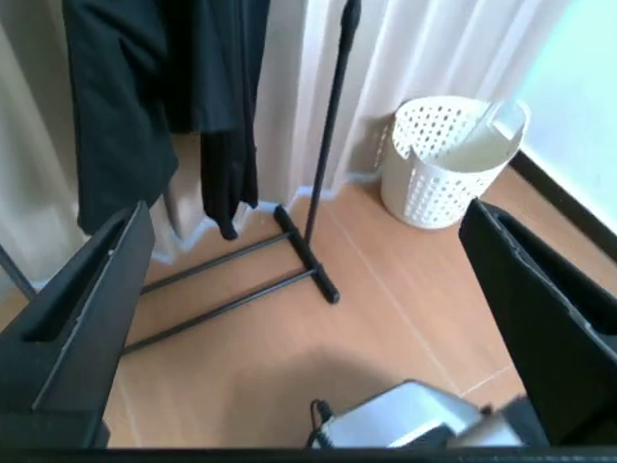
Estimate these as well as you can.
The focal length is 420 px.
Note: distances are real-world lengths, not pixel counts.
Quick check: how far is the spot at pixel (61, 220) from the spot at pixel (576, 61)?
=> ~1.70 m
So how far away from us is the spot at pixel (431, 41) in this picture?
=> Its depth is about 1.26 m.
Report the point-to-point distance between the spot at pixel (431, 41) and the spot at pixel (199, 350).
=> approx 1.14 m
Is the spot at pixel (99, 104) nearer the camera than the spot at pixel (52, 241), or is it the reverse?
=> The spot at pixel (99, 104) is the nearer one.
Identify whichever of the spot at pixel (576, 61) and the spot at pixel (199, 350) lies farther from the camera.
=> I'd go with the spot at pixel (576, 61).
